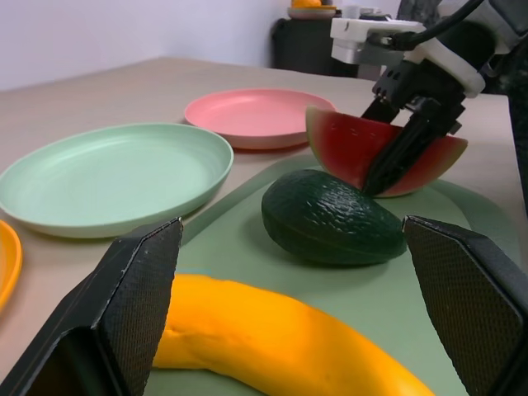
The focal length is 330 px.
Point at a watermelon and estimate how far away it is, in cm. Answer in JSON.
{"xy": [349, 132], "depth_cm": 25.3}
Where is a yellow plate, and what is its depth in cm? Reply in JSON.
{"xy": [10, 241], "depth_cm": 21.3}
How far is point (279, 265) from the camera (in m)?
0.21
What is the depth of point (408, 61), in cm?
23.2
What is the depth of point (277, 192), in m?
0.20
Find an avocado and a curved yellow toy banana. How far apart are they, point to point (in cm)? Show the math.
Avocado: at (318, 216), depth ≈ 18.5 cm
Curved yellow toy banana: at (256, 336), depth ≈ 13.2 cm
Gap in the image plane ≈ 5.7 cm
Depth gap = 18.5 - 13.2 = 5.3 cm
Distance = √(gap in the image plane² + depth gap²) = √(5.7² + 5.3²) = 7.8 cm
